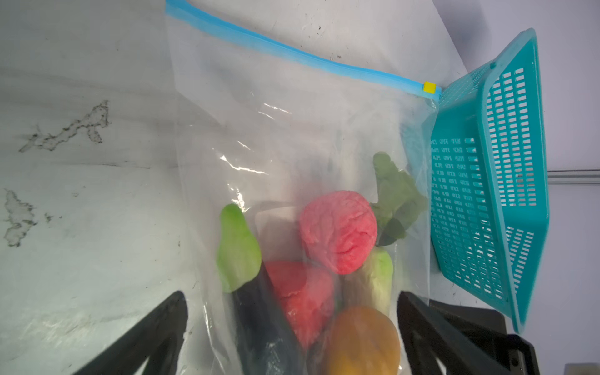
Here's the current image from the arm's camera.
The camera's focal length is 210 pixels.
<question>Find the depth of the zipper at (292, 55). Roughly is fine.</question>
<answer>Close to 8 inches.</answer>
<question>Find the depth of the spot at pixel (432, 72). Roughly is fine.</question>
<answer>Close to 14 inches.</answer>
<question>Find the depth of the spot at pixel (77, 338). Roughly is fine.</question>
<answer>Close to 5 inches.</answer>
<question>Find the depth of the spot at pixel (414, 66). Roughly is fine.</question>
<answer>Close to 13 inches.</answer>
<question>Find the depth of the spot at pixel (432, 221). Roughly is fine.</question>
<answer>Close to 13 inches.</answer>
